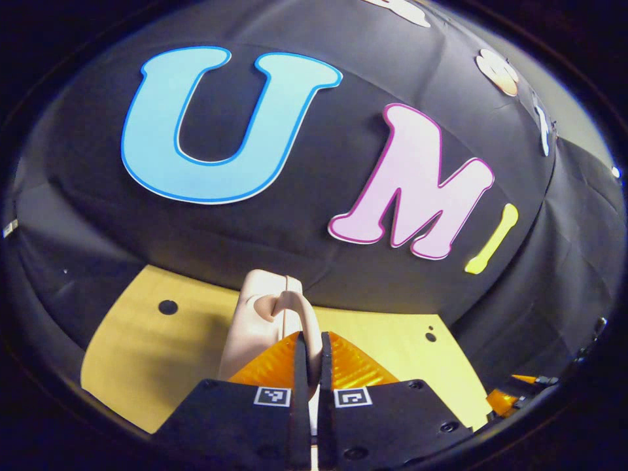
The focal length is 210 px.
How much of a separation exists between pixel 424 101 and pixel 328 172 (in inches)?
8.88

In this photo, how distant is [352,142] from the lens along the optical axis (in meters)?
0.29

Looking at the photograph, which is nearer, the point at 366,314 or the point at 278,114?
the point at 278,114

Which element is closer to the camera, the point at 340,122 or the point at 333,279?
the point at 340,122

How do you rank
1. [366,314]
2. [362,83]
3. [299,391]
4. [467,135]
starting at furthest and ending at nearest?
1. [366,314]
2. [467,135]
3. [362,83]
4. [299,391]

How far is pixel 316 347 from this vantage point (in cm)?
11.0

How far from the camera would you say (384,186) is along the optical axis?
1.112ft

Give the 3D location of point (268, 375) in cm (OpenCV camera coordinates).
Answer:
(-2.3, 7.7, 8.0)

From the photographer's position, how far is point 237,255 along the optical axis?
433 mm

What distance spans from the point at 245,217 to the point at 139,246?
1.044ft

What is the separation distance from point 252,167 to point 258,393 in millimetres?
303

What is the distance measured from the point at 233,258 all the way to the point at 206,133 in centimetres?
29.9

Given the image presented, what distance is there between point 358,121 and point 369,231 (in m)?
0.23

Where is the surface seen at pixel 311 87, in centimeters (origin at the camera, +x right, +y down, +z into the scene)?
(-0.5, -22.9, 22.2)

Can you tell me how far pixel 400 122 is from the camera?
267 mm

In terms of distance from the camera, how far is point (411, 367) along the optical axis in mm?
428

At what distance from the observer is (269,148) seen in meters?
0.27

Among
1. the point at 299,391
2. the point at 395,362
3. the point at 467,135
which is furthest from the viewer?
the point at 395,362

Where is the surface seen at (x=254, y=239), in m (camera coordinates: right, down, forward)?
(-0.116, 0.008, 0.404)

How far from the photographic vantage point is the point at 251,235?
0.40m

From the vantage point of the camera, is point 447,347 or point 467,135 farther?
point 447,347

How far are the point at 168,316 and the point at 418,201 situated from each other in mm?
611

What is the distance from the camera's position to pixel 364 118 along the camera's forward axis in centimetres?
26.4
